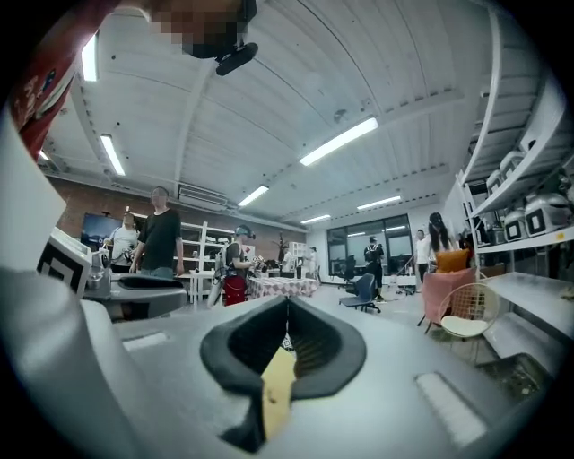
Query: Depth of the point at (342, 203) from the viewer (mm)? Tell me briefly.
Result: The point at (342, 203) has a depth from the camera of 3810 millimetres.
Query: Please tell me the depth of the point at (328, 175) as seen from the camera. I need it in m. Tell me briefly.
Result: The point at (328, 175) lies at roughly 2.819 metres from the camera.
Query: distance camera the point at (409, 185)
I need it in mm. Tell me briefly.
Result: The point at (409, 185) has a depth from the camera of 2631 millimetres.
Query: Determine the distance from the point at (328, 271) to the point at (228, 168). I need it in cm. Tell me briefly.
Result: The distance from the point at (328, 271) to the point at (228, 168) is 507.6 centimetres.
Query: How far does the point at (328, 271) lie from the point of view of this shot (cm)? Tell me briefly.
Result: The z-distance from the camera to the point at (328, 271) is 536.1 centimetres.
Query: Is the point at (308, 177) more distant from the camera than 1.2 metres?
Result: Yes
